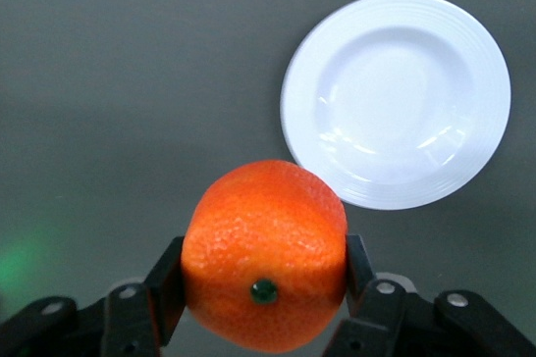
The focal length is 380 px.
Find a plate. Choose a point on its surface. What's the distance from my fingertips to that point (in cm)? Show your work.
Where the fingertips would meet: pixel (268, 269), depth: about 16.4 cm
Plate: pixel (395, 92), depth: about 39.5 cm
Ahead = object depth - fingertip depth = 39.5 - 16.4 = 23.1 cm
Right of the fingertips: about 11.7 cm
Down from the fingertips: about -9.7 cm
Distance = sqrt(ahead^2 + right^2 + down^2) = sqrt(23.1^2 + 11.7^2 + (-9.7)^2) = 27.7 cm
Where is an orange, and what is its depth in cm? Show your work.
Position in the image: (264, 253)
Edge pixels: (182, 253), (345, 258)
Span in pixels = sqrt((345 - 182)^2 + (258 - 253)^2) = 163 px
Real span: about 5.8 cm
Depth = focal length * real span / span in pixels = 380 * 5.8 / 163 = 13.5 cm
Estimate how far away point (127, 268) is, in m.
0.49
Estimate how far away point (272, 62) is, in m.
0.40
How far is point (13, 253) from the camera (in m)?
0.50
